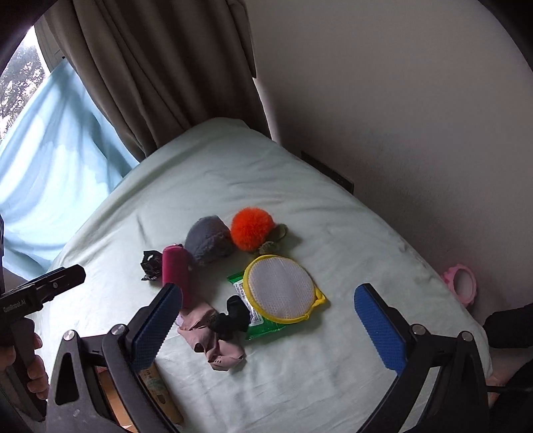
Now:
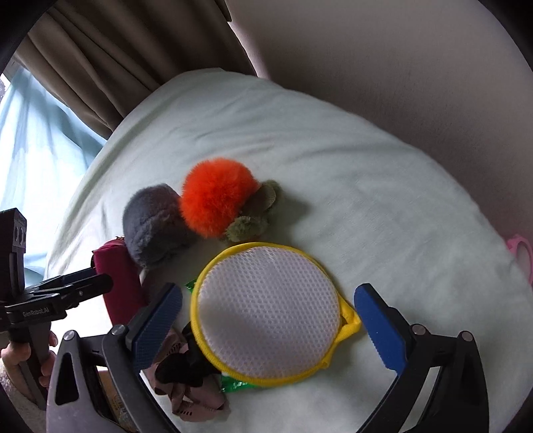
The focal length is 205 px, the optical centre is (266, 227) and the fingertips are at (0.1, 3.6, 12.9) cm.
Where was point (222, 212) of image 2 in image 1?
[257, 237]
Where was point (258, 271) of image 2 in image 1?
[276, 266]
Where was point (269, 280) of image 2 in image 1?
[280, 274]
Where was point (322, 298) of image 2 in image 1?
[306, 286]
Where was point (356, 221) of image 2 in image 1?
[326, 249]
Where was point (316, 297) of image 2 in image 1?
[303, 285]
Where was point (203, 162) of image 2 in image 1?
[247, 208]
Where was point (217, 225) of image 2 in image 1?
[254, 244]
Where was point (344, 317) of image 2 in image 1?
[317, 296]
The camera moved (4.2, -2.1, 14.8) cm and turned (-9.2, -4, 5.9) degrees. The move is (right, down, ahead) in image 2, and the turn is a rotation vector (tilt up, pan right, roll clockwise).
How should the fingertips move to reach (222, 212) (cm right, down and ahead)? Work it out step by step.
Match in image 1: (257, 237)
Lens distortion: small
Without the rotation = (257, 237) rotated by (9.2, 4, -5.9) degrees = (271, 204)
Shift in x = 271 - 222 = 49 px
Pixels from centre = 271 - 266 = 5 px
Depth = (focal length · move right - pixels from centre · move ahead) / shift = (205 · 4.2 - 5 · 14.8) / 49 = (861 - 74) / 49 = 787 / 49 = 16.1 cm
Right of the camera = (x - centre x) · depth / focal length = (222 - 266) · 16.1 / 205 = -3.5 cm
Down from the camera = (y - centre y) · depth / focal length = (212 - 227) · 16.1 / 205 = -1.2 cm
Offset = (right, down, depth) - fingertips = (-3.5, -1.2, 16.1) - (0.1, 3.6, 12.9) = (-3.6, -4.8, 3.2) cm
If I closed now, would that point be between the fingertips? no
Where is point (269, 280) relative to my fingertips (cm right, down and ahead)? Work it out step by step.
Match in image 1: (280, 274)
Lens distortion: small
Without the rotation = (280, 274) rotated by (9.2, 4, -5.9) degrees = (297, 238)
Shift in y = 238 - 280 = -42 px
Pixels from centre = 238 - 227 = 11 px
Depth = (focal length · move down - pixels from centre · move ahead) / shift = (205 · (-2.1) - 11 · 14.8) / (-42) = (-430.5 - 162.8) / (-42) = -593.3 / (-42) = 14.1 cm
Right of the camera ≈ 0.2 cm
Down from the camera ≈ 3.8 cm
Offset = (right, down, depth) - fingertips = (0.2, 3.8, 14.1) - (0.1, 3.6, 12.9) = (0.1, 0.2, 1.2) cm
If I closed now, would that point be between the fingertips? maybe
